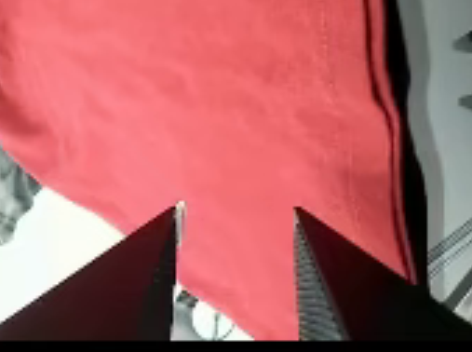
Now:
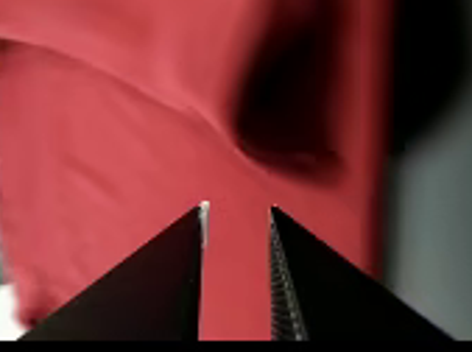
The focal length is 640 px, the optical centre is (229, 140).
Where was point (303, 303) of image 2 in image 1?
on the gripper
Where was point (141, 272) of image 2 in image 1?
on the gripper
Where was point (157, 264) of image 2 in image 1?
on the gripper
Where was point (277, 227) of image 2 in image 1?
on the gripper
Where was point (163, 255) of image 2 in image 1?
on the gripper
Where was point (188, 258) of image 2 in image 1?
on the gripper
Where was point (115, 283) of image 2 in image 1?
on the gripper
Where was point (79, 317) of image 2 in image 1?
on the gripper
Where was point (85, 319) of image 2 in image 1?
on the gripper
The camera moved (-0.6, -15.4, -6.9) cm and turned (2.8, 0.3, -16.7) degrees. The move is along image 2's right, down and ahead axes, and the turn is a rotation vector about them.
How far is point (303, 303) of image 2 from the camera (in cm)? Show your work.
In image 1: it moves with the camera, so can't triangulate
Estimated depth ≈ 14.4 cm
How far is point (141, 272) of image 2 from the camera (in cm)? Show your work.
In image 1: it moves with the camera, so can't triangulate
Estimated depth ≈ 14.9 cm
